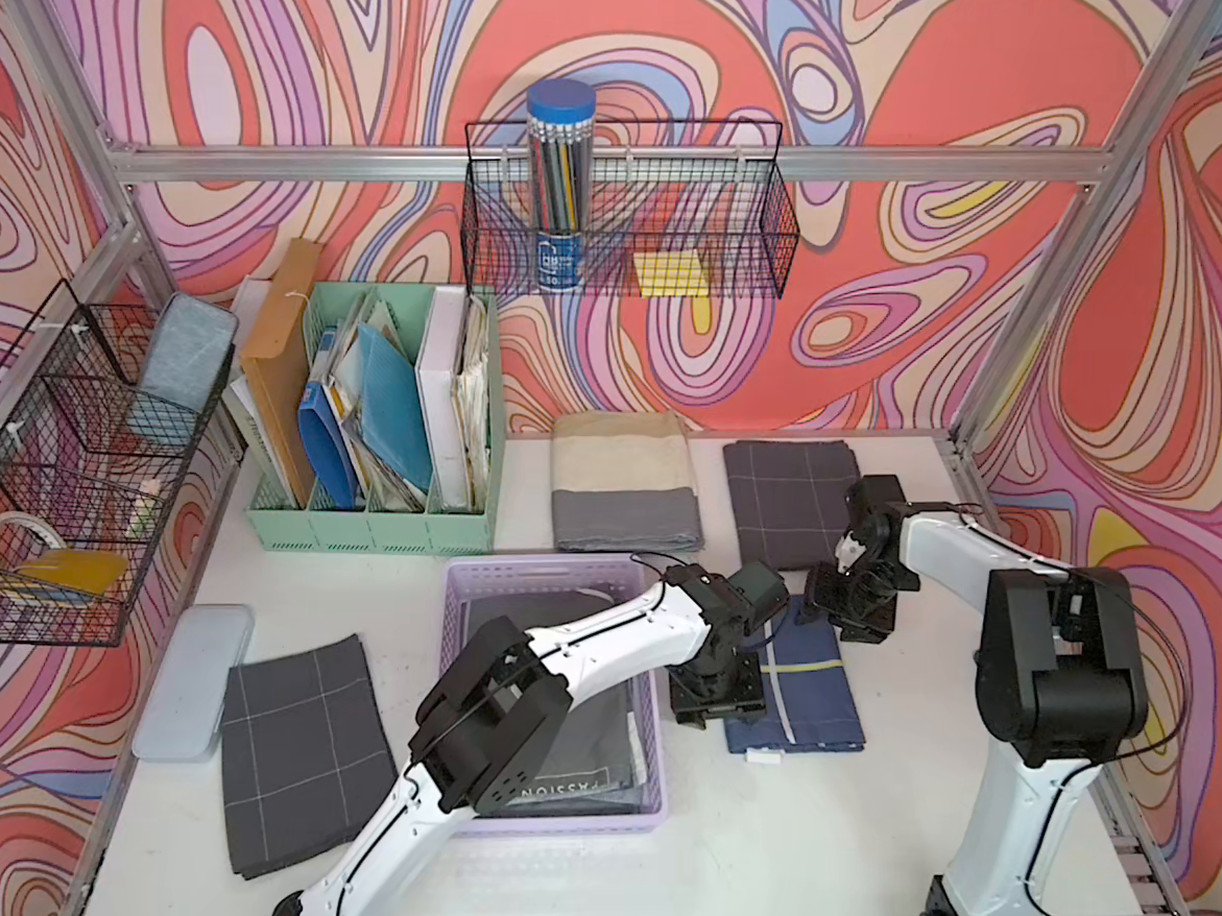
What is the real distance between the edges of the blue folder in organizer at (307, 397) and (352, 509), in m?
0.187
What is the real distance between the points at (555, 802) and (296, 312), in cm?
63.4
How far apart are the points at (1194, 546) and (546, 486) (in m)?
0.784
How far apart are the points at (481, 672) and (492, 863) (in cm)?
35.9
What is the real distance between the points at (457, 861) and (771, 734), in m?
0.387
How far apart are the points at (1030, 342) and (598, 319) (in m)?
0.616
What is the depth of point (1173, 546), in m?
0.836
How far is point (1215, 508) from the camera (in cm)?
78.3
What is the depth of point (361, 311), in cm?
101.0
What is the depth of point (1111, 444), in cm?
93.6
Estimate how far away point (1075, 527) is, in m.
1.006
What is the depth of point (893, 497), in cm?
85.1
